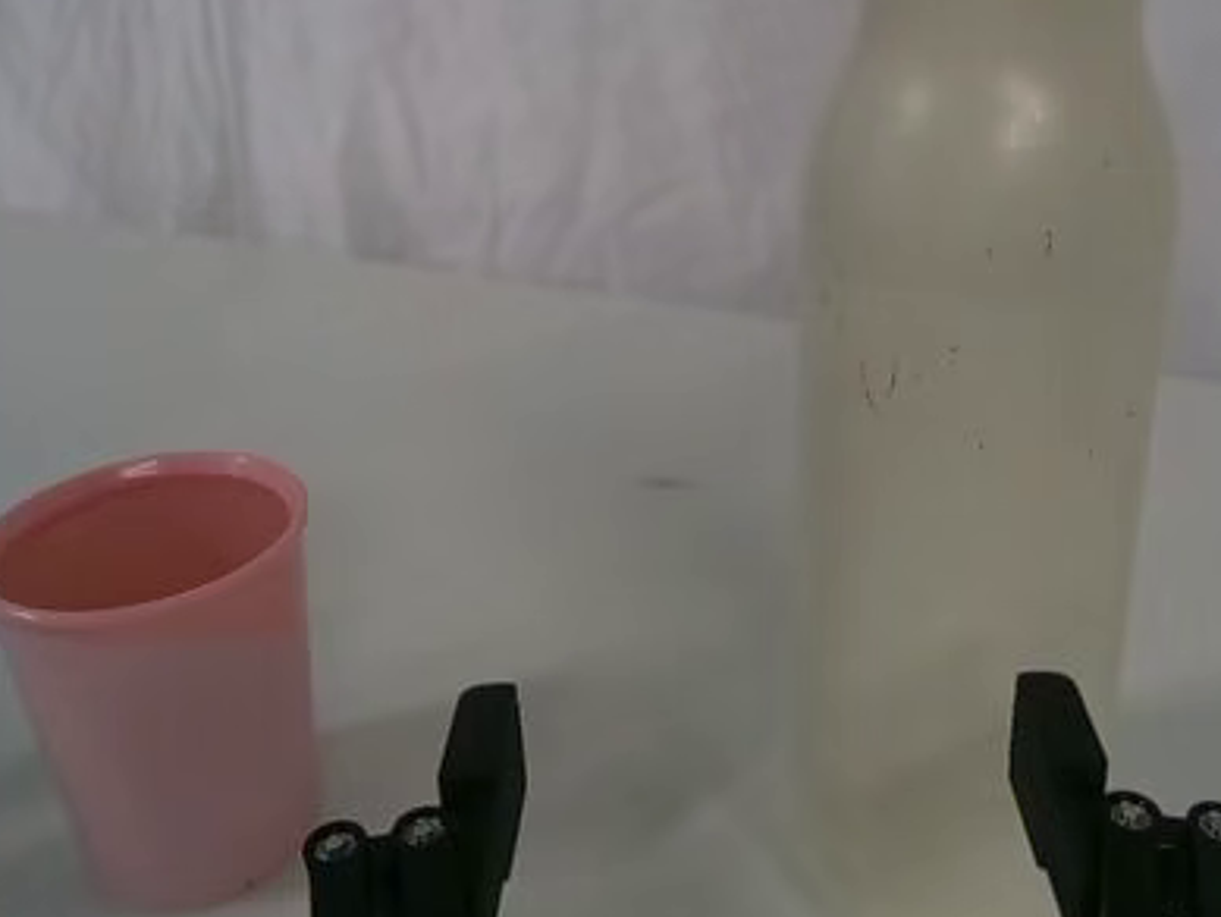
> Let me know the length of the pink cup. [m] Just the number.
0.099
> What's the distance from my viewpoint to the bottle? [m] Just the number.
0.210
> how wide the pink cup is? [m] Just the number.
0.059
> Along the viewing direction, how far away is the pink cup? [m] Just the number.
0.243
